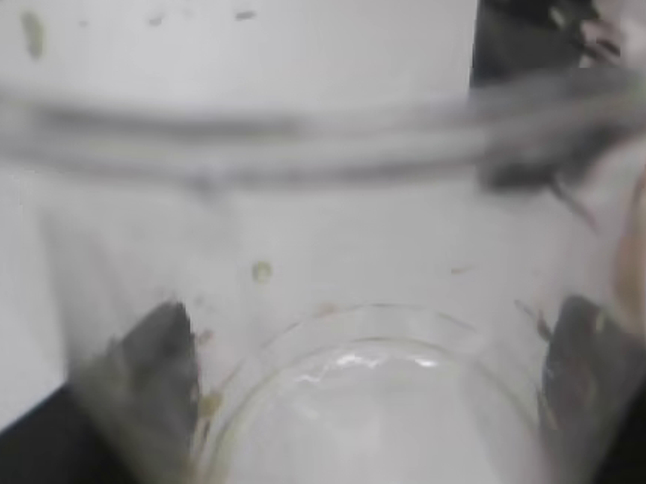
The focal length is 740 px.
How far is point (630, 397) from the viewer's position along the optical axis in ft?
0.30

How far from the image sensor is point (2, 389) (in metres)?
0.23

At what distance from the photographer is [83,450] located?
8.0 centimetres

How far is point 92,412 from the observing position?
0.09 metres

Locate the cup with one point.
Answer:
(349, 373)
